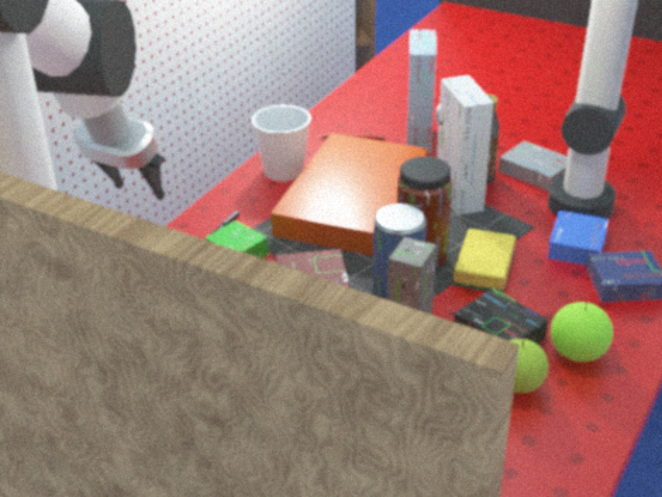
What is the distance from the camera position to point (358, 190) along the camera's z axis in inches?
57.16

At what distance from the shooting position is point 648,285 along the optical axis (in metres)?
1.285

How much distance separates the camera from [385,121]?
1.715m

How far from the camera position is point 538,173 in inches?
59.87

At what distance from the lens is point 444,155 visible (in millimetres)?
1476

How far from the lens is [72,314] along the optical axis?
21.43 inches

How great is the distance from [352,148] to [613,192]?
39.8cm

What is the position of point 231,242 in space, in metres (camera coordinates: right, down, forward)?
(-0.137, -0.008, 1.364)

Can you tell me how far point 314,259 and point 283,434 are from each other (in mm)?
816

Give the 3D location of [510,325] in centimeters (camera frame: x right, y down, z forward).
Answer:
(22.0, 9.5, 121.5)

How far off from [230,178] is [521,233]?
46.5 cm

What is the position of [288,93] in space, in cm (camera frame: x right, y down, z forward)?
(-9.3, -33.5, 214.2)

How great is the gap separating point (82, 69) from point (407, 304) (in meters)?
0.421

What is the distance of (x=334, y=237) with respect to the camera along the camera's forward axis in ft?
4.562

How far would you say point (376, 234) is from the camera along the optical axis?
1243 millimetres

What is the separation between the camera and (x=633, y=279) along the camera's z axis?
129.1 centimetres
